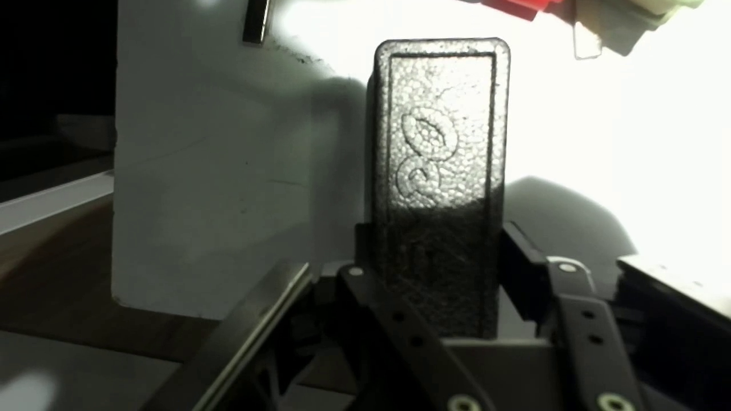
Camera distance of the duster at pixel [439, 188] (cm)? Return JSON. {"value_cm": 15.7}
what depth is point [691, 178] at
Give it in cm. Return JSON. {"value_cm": 17.6}
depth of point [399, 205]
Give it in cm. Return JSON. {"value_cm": 15.7}
